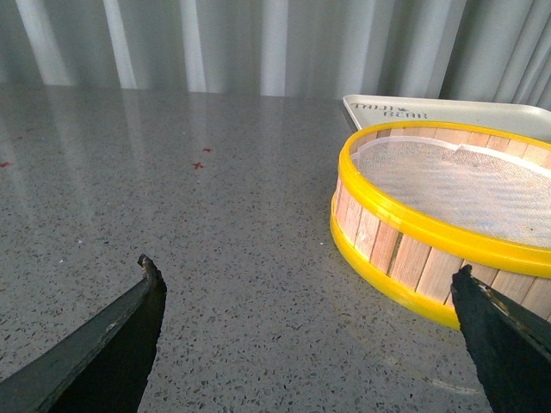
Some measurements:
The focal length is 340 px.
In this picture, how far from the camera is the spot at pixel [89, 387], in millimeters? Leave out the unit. 65
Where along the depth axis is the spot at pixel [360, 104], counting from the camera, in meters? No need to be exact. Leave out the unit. 0.67
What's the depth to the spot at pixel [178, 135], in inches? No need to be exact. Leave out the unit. 19
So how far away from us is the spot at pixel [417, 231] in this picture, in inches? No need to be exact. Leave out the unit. 8
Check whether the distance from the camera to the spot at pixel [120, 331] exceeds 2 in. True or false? true
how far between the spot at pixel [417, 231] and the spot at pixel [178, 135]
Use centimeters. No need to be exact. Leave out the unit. 37
